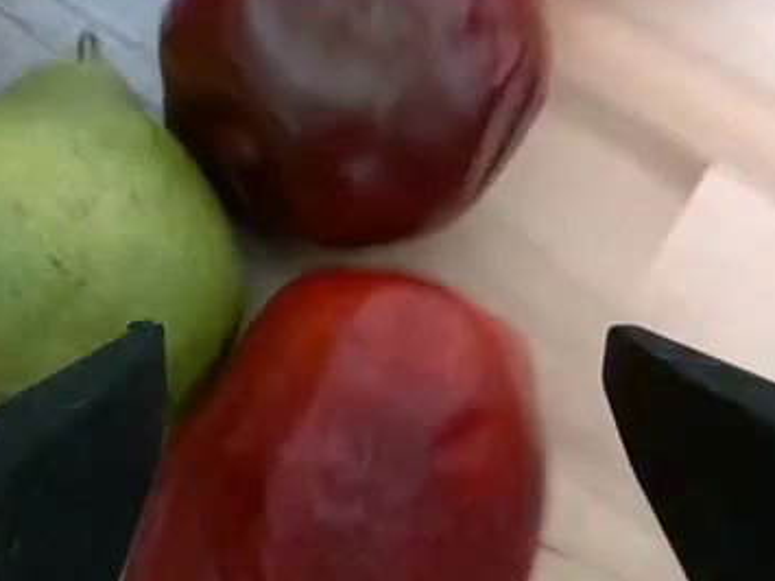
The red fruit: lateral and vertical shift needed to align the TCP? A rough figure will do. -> left by 9 millimetres, then down by 15 millimetres
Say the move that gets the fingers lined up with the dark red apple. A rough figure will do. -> left by 6 millimetres, then up by 40 millimetres
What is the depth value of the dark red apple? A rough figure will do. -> 128 millimetres
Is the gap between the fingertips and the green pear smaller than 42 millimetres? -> no
